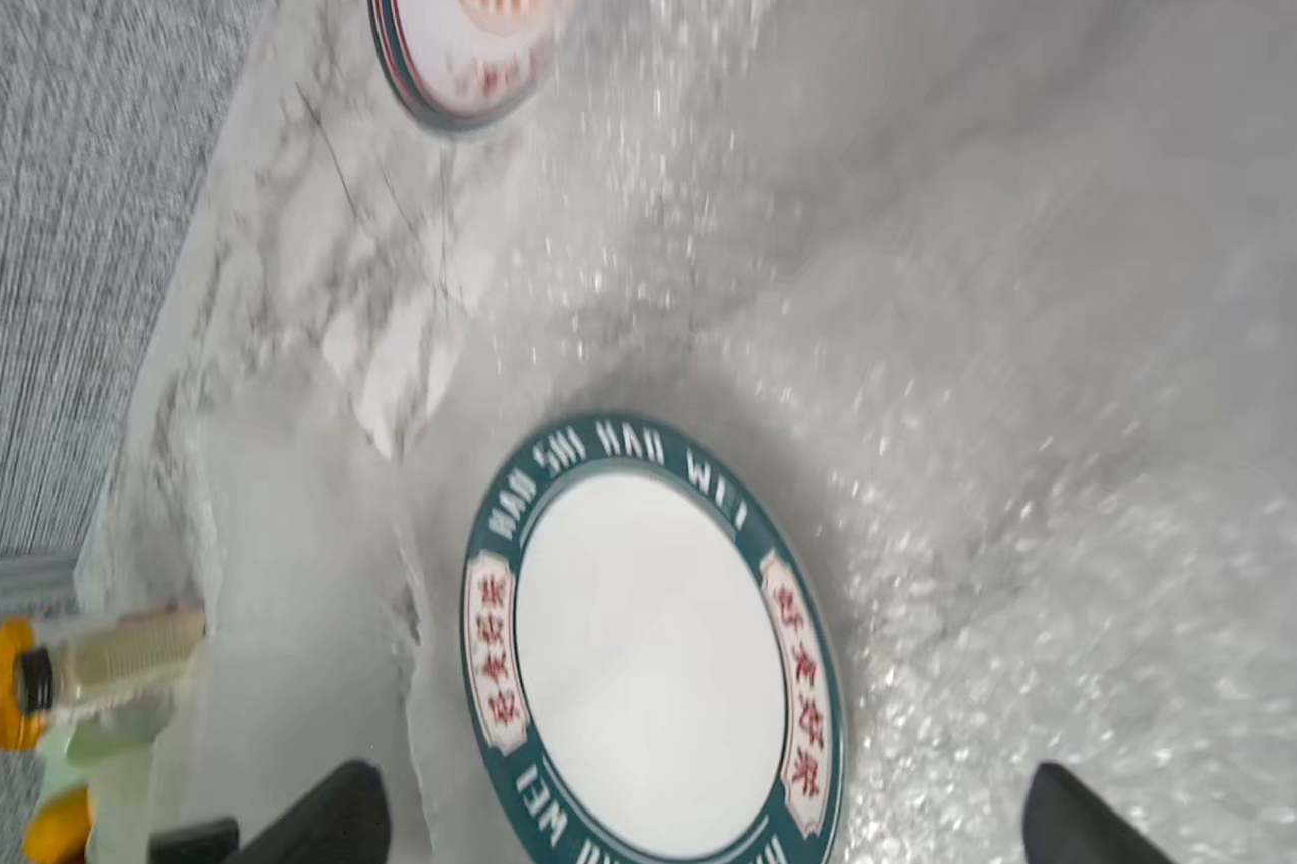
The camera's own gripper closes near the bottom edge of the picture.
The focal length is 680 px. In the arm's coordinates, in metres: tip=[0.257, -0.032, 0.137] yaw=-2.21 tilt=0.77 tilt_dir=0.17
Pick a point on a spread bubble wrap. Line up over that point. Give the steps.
Spread bubble wrap: pixel (1017, 634)
Going straight down, the gripper lands at: (950, 638)
Offset right in the picture ≈ 0.017 m
Offset up in the picture ≈ 0.004 m
Picture right, in the arm's axes = (cos(yaw), sin(yaw)) = (cos(-2.21), sin(-2.21)) = (-0.597, -0.803)
Picture up, in the arm's axes = (-sin(yaw), cos(yaw)) = (0.803, -0.597)
Move = offset right × picture right + offset up × picture up = 0.017 × (-0.597, -0.803) + 0.004 × (0.803, -0.597) = (-0.007, -0.016) m
Target = tip + move = (0.257, -0.032) + (-0.007, -0.016) = (0.250, -0.048) m
Distance to move = √((-0.007)² + (-0.016)²) = 0.017 m
Lined up before moving (within 0.02 m)? 0.017 < 0.02, so yes
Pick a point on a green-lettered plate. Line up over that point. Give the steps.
Green-lettered plate: pixel (654, 675)
Going straight down, the gripper lands at: (950, 638)
Offset right in the picture ≈ -0.112 m
Offset up in the picture ≈ -0.029 m
Picture right, in the arm's axes = (cos(yaw), sin(yaw)) = (cos(-2.21), sin(-2.21)) = (-0.597, -0.803)
Picture up, in the arm's axes = (-sin(yaw), cos(yaw)) = (0.803, -0.597)
Move = offset right × picture right + offset up × picture up = -0.112 × (-0.597, -0.803) + (-0.029) × (0.803, -0.597) = (0.044, 0.107) m
Target = tip + move = (0.257, -0.032) + (0.044, 0.107) = (0.301, 0.075) m
Distance to move = √(0.044² + 0.107²) = 0.116 m
Lined up before moving (within 0.02 m)? 0.116 ≥ 0.02, so no
